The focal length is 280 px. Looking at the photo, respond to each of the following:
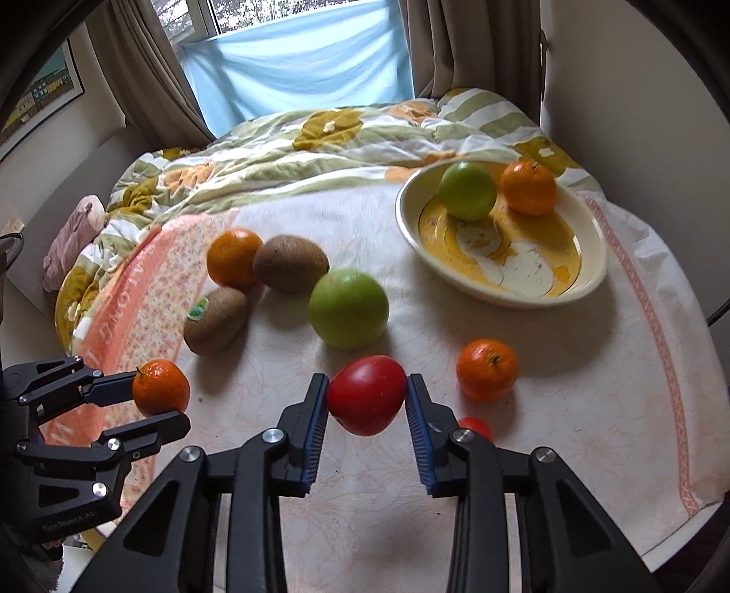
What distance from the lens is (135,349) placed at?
0.747 feet

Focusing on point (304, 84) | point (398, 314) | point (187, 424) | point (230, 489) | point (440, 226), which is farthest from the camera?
point (304, 84)

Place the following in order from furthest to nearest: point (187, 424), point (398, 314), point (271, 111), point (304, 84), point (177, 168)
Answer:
point (271, 111) → point (304, 84) → point (177, 168) → point (398, 314) → point (187, 424)

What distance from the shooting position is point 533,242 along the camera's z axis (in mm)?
216

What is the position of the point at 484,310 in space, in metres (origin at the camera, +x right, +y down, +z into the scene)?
(0.089, -0.001, 0.195)

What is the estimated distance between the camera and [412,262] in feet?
0.753

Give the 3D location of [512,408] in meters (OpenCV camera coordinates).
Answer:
(0.094, 0.062, 0.153)

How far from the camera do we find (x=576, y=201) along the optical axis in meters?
0.206

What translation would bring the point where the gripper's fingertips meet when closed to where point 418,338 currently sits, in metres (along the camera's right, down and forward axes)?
(0.036, -0.018, 0.063)

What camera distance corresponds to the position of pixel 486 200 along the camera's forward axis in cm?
21.3

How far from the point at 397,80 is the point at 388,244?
131.8 centimetres

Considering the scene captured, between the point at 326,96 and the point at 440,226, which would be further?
the point at 326,96

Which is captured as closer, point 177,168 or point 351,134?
point 351,134

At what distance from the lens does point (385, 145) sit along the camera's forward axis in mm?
662

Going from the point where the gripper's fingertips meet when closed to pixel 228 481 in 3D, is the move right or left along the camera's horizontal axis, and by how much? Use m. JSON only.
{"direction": "left", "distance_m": 0.040}

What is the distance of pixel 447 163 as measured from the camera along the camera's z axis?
256 millimetres

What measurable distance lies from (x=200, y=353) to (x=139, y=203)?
102.0 centimetres

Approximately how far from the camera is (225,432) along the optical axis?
0.561 feet

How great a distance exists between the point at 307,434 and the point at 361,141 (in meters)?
0.802

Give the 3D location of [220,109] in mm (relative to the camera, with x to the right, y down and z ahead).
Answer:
(-795, -1114, 1078)

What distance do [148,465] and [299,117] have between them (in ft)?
3.655

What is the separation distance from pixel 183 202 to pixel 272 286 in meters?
0.845

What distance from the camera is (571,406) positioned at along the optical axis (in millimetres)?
144

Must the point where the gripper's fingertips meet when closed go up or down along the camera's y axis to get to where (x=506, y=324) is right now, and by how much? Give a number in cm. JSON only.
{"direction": "up", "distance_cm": 2.8}

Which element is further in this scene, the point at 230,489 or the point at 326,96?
the point at 326,96

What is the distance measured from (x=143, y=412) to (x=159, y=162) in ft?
4.540

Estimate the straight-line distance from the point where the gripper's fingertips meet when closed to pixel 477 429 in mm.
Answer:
63
